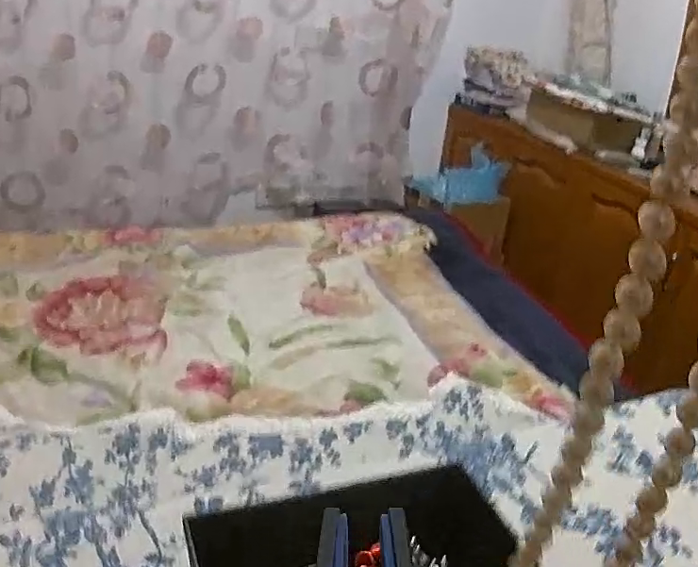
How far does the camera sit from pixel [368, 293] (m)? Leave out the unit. 1.15
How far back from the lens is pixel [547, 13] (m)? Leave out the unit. 2.16
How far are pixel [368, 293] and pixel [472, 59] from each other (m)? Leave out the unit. 1.48
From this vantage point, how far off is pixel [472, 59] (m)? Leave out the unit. 2.20
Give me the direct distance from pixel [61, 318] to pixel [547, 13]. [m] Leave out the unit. 2.16
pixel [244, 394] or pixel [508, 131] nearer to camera pixel [244, 394]
